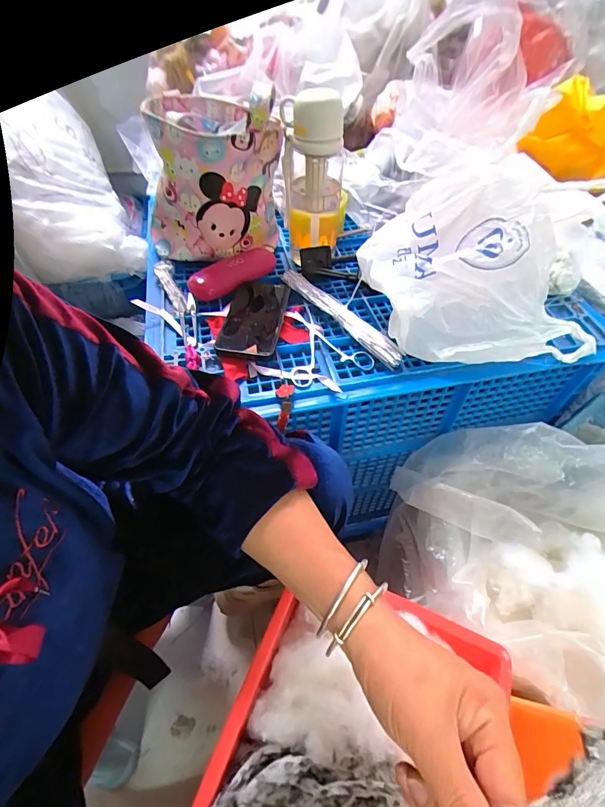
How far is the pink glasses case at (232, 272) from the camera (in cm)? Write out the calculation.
Endpoints: (191, 293), (273, 252)
Real span ≈ 14.3 cm
Apparent span = sqrt((273 - 191)^2 + (293 - 252)^2) = 92 px
Focal length ≈ 380 px
Depth = focal length * real span / apparent span = 380 * 14.3 / 92 = 59.1 cm
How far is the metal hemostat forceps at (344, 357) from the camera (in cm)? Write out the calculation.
Endpoints: (285, 315), (372, 368)
Real span ≈ 14.1 cm
Apparent span = sqrt((372 - 285)^2 + (368 - 315)^2) = 102 px
Depth = focal length * real span / apparent span = 380 * 14.1 / 102 = 52.5 cm
